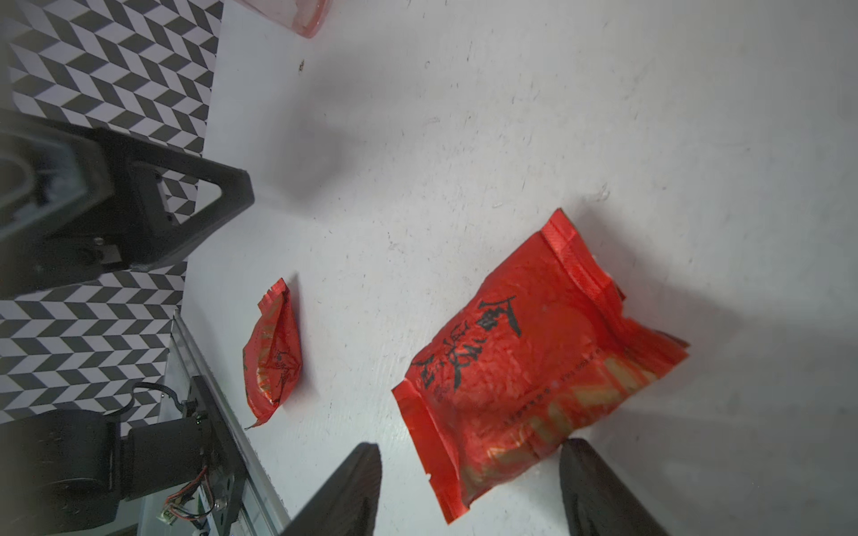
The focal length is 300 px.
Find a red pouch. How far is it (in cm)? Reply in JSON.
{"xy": [537, 360], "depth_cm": 8.9}
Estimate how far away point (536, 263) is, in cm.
9.8
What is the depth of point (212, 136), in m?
0.430
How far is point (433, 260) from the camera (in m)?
0.147
